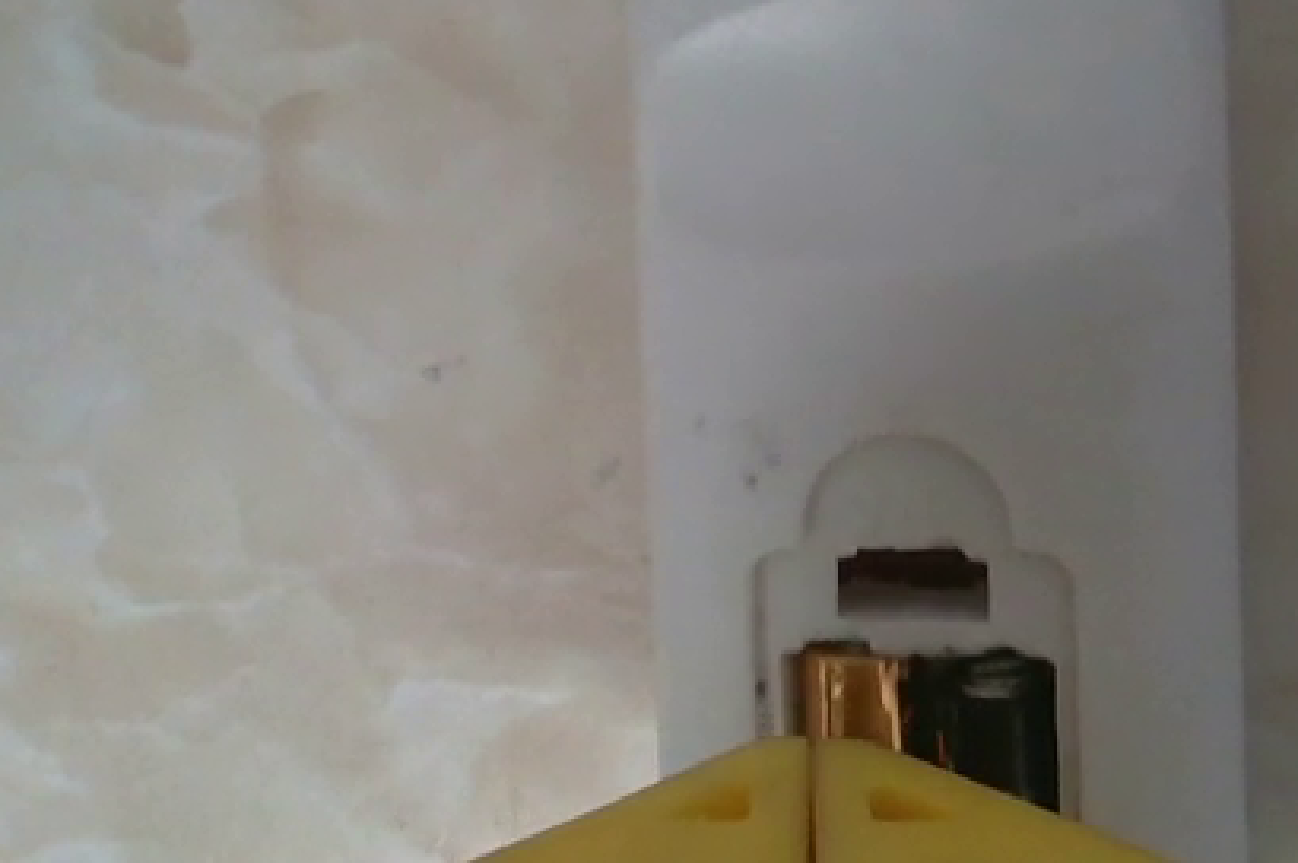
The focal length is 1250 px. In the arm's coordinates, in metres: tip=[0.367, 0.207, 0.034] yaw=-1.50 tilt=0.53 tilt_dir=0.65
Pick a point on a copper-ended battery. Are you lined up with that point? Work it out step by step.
Copper-ended battery: at (864, 693)
Spot straight below the gripper: (894, 704)
Gap right in the picture ≈ 0.002 m
Gap up in the picture ≈ 0.007 m
Picture right, in the arm's axes = (cos(yaw), sin(yaw)) = (cos(-1.50), sin(-1.50)) = (0.071, -0.997)
Picture up, in the arm's axes = (-sin(yaw), cos(yaw)) = (0.997, 0.071)
Move = gap right × picture right + gap up × picture up = 0.002 × (0.071, -0.997) + 0.007 × (0.997, 0.071) = (0.007, -0.001) m
Goal = tip + move = (0.367, 0.207) + (0.007, -0.001) = (0.374, 0.206) m
Length of the move = √(0.007² + (-0.001)²) = 0.007 m
Lined up (within 0.02 m)? 0.007 < 0.02, so yes
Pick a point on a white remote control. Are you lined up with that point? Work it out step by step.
White remote control: at (915, 195)
Spot straight below the gripper: (894, 704)
Gap right in the picture ≈ 0.006 m
Gap up in the picture ≈ 0.046 m
Picture right, in the arm's axes = (cos(yaw), sin(yaw)) = (cos(-1.50), sin(-1.50)) = (0.071, -0.997)
Picture up, in the arm's axes = (-sin(yaw), cos(yaw)) = (0.997, 0.071)
Move = gap right × picture right + gap up × picture up = 0.006 × (0.071, -0.997) + 0.046 × (0.997, 0.071) = (0.046, -0.003) m
Goal = tip + move = (0.367, 0.207) + (0.046, -0.003) = (0.413, 0.204) m
Length of the move = √(0.046² + (-0.003)²) = 0.046 m
Lined up (within 0.02 m)? 0.046 ≥ 0.02, so no
